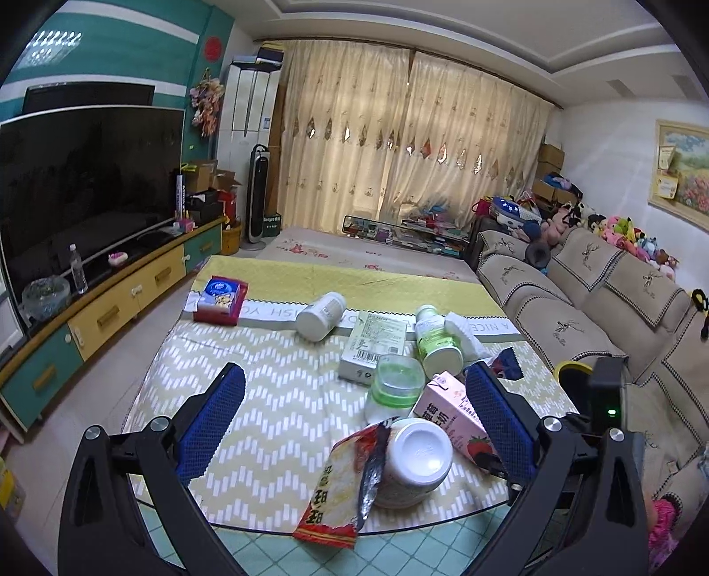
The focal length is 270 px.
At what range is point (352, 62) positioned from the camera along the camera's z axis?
82.84 inches

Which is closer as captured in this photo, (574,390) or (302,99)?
(574,390)

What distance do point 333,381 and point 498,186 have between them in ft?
10.112

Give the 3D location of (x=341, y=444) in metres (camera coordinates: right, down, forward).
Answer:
(-0.009, 0.135, 0.215)

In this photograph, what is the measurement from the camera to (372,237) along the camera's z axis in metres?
2.675

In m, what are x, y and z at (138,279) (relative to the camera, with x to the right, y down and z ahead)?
(-1.195, -0.071, 1.178)

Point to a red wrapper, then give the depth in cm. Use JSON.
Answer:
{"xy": [336, 487], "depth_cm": 17.5}

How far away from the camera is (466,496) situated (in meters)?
0.196

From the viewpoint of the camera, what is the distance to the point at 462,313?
509mm

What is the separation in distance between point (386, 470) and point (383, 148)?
117.48 inches

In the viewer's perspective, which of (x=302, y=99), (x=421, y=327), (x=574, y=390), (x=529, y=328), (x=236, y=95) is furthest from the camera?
(x=302, y=99)

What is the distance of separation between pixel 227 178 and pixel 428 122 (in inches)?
82.06

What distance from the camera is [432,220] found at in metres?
2.772

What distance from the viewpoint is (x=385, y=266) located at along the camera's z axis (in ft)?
6.892

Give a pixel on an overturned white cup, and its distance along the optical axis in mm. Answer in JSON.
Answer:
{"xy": [417, 461], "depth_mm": 180}

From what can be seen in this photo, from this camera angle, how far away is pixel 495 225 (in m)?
2.217

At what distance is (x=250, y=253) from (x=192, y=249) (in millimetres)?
651

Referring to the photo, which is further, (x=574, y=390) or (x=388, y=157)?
(x=388, y=157)

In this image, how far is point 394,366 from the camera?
26.2 centimetres
